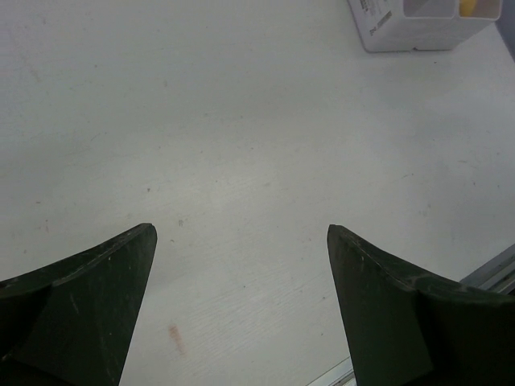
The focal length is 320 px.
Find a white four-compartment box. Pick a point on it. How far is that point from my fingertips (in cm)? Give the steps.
Where the fingertips would meet: at (240, 231), depth ~ 14.9 cm
White four-compartment box: at (390, 24), depth ~ 39.6 cm
Ahead = object depth - fingertip depth = 39.6 - 14.9 = 24.7 cm
Right of the fingertips ~ 18.2 cm
Down from the fingertips ~ -23.4 cm
Distance = sqrt(ahead**2 + right**2 + down**2) = sqrt(24.7**2 + 18.2**2 + (-23.4)**2) = 38.6 cm
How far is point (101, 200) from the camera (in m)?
0.29
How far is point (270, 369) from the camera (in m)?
0.31
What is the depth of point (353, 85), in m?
0.42
